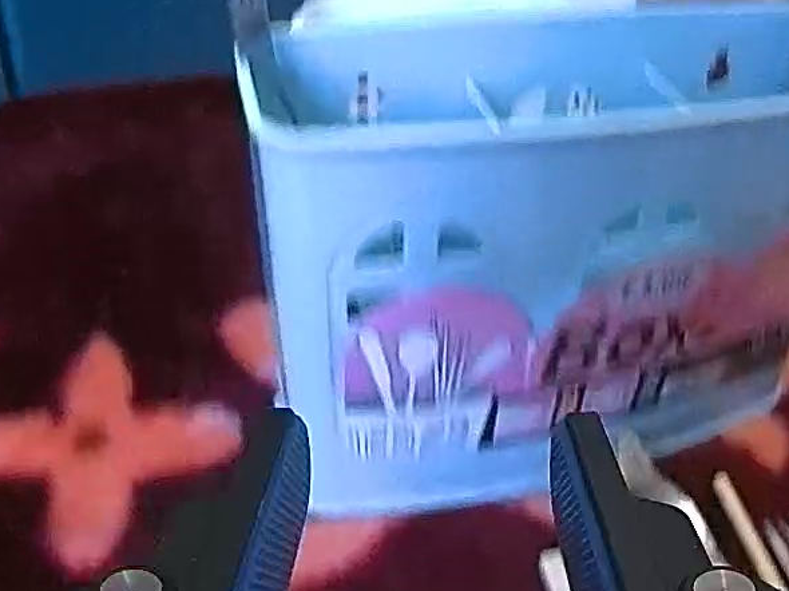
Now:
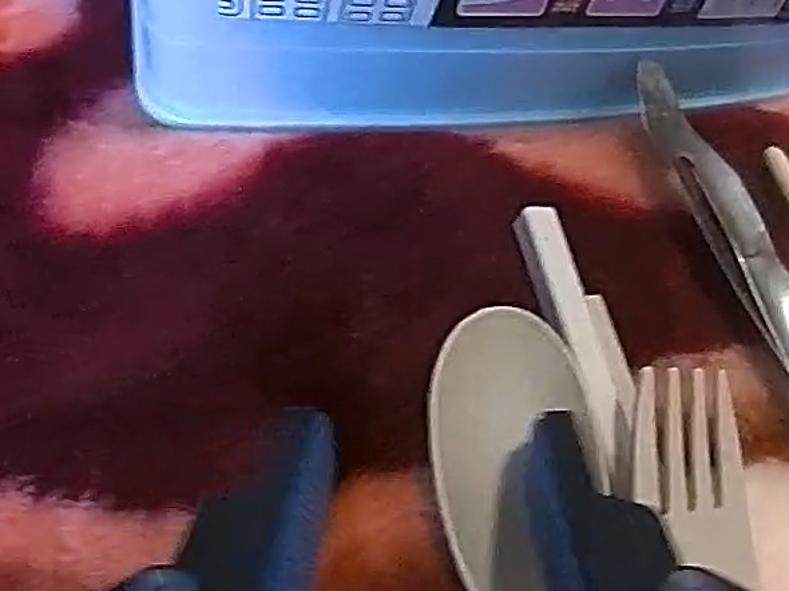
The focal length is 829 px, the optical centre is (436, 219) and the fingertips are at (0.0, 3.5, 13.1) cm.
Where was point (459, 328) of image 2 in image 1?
out of view
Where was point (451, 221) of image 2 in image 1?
[497, 565]
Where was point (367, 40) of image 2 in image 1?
[439, 461]
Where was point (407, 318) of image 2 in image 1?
out of view
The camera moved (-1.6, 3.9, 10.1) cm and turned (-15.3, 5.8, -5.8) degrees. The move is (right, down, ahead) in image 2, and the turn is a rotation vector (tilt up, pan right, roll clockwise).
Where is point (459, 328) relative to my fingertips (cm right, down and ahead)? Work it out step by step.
In image 1: out of view, so can't triangulate
Depth by eye ≈ 13.4 cm
Right of the camera = (x − centre x) × depth / focal length = (459 − 436) × 13.4 / 829 = 0.4 cm
Down from the camera = (y − centre y) × depth / focal length = (328 − 219) × 13.4 / 829 = 1.8 cm
Offset = (right, down, depth) − fingertips = (0.4, 1.8, 13.4) − (0.0, 3.5, 13.1) = (0.4, -1.7, 0.3) cm
Between the fingers? maybe
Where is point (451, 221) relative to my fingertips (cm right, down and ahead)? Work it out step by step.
In image 1: (497, 565)
Lens distortion: too large to triangulate
Depth by eye ≈ 15.7 cm
Right of the camera = (x − centre x) × depth / focal length = (451 − 436) × 15.7 / 829 = 0.3 cm
Down from the camera = (y − centre y) × depth / focal length = (221 − 219) × 15.7 / 829 = 0.0 cm
Offset = (right, down, depth) − fingertips = (0.3, 0.0, 15.7) − (0.0, 3.5, 13.1) = (0.3, -3.5, 2.6) cm
Between the fingers? no
